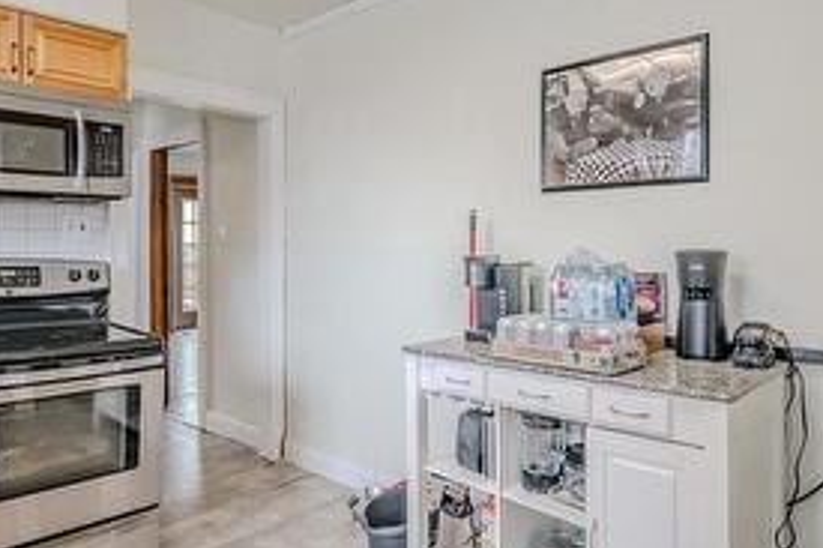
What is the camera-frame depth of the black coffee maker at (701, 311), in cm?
181.6
